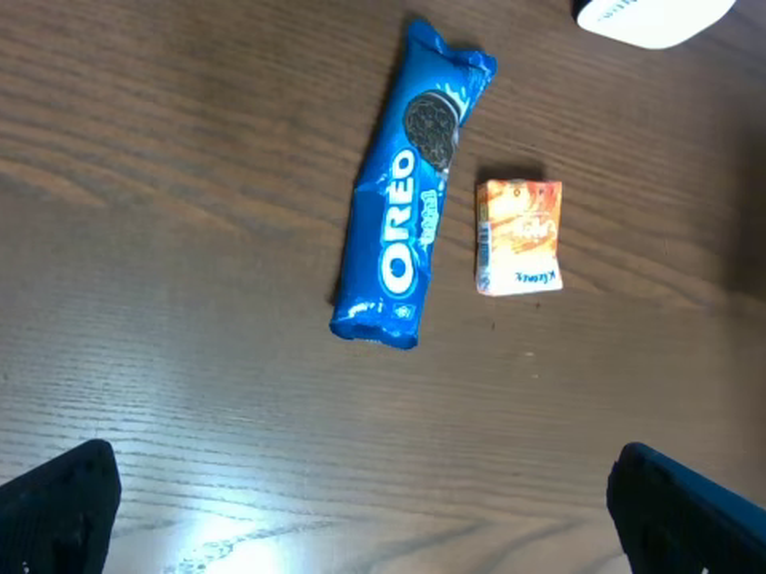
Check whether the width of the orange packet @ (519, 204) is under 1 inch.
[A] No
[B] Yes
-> A
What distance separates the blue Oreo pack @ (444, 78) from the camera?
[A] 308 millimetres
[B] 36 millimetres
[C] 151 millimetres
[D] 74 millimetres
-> A
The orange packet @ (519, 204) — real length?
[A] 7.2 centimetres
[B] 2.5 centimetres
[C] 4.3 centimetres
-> A
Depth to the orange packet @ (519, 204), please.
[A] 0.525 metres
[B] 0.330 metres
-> B
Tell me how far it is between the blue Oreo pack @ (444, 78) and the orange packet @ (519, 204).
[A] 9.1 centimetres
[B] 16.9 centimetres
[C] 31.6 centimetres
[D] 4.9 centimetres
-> A
